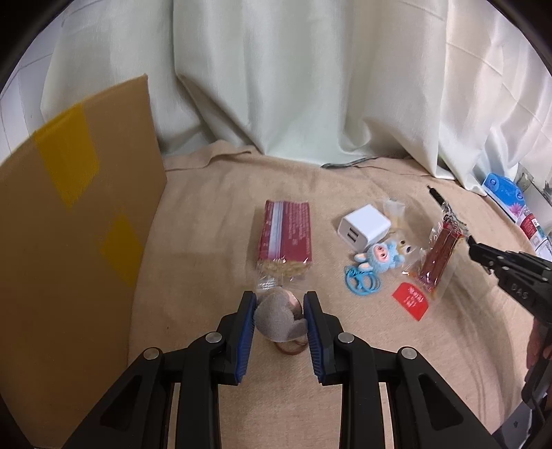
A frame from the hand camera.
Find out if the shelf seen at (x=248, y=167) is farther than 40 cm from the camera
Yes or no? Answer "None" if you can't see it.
None
